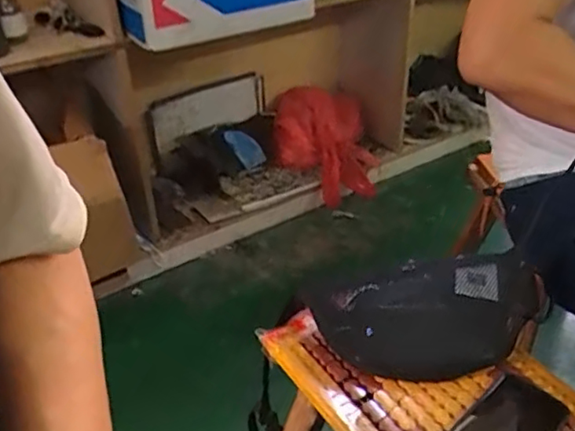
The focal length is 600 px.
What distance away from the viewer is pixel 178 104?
162.4 centimetres

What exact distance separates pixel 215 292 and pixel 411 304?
86.4 centimetres

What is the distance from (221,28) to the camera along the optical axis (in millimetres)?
1150

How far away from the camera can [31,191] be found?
343mm

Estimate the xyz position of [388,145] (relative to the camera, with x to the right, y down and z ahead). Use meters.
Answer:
(0.318, -0.220, 1.887)

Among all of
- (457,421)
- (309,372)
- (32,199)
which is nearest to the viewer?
(32,199)

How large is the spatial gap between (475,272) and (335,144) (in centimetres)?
104.5

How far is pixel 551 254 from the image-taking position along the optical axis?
2.619 ft

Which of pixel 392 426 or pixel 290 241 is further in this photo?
pixel 290 241

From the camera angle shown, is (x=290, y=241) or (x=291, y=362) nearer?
(x=291, y=362)

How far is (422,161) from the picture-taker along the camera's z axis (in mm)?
1893

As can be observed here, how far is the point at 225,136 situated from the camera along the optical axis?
1.744 metres

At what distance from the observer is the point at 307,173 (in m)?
1.686

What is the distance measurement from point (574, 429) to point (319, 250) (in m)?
1.020

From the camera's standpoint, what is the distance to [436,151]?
1.838 metres

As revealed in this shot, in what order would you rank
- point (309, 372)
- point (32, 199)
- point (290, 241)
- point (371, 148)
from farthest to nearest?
point (371, 148)
point (290, 241)
point (309, 372)
point (32, 199)

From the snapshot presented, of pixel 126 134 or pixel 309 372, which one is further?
pixel 126 134

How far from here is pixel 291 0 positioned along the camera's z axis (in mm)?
1290

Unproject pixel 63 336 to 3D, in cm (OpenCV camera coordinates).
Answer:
(-13.5, 7.3, 36.7)

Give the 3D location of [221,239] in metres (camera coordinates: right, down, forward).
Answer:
(-0.170, 0.063, 1.564)

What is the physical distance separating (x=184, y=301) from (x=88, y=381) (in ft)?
3.743

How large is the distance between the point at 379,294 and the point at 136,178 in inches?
33.16

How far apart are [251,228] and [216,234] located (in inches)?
4.21
